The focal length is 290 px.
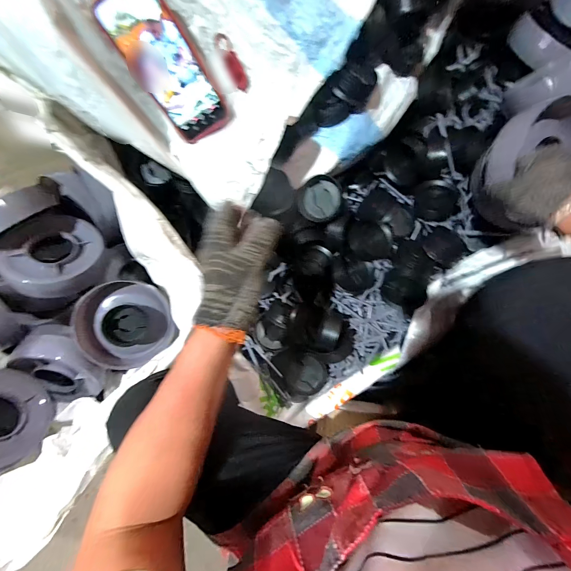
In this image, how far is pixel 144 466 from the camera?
0.253 meters

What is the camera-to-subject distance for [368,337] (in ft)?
1.782

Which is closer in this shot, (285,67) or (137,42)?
(137,42)

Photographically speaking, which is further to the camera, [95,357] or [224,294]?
[95,357]

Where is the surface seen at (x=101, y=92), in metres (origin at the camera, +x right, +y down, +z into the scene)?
(-0.231, -0.244, 0.362)

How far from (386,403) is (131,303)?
0.503m

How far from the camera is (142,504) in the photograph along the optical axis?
0.246m

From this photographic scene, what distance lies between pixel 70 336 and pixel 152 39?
46.7 centimetres

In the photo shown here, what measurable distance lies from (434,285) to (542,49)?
0.419 metres

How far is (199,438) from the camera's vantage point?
269mm

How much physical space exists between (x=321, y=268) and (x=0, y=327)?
0.626m

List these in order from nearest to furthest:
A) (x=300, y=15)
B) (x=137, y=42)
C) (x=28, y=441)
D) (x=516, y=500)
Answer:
(x=516, y=500) → (x=137, y=42) → (x=300, y=15) → (x=28, y=441)

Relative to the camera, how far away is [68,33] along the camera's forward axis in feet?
1.054

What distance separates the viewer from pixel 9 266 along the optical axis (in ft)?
1.547

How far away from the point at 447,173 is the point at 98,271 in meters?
0.679

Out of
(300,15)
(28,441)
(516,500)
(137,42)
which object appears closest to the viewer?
(516,500)

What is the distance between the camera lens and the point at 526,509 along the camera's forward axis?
188mm

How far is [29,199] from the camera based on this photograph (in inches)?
19.66

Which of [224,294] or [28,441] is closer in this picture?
[224,294]

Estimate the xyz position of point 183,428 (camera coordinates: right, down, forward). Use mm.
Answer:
(-92, 129, 260)

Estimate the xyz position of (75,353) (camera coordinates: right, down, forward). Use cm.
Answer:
(-37.2, 12.0, 50.8)

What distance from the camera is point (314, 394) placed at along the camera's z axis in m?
0.542

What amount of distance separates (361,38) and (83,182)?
53.7cm
